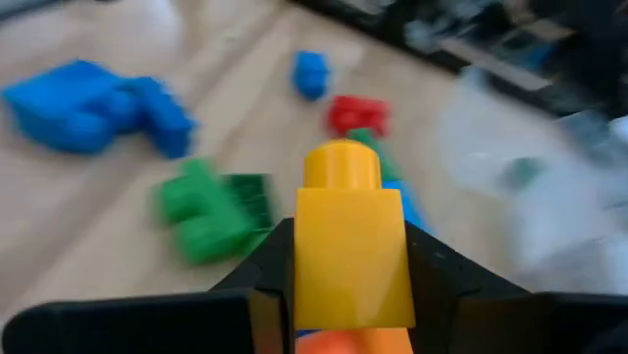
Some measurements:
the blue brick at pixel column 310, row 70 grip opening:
4.1 cm
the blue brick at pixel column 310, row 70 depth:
34.8 cm
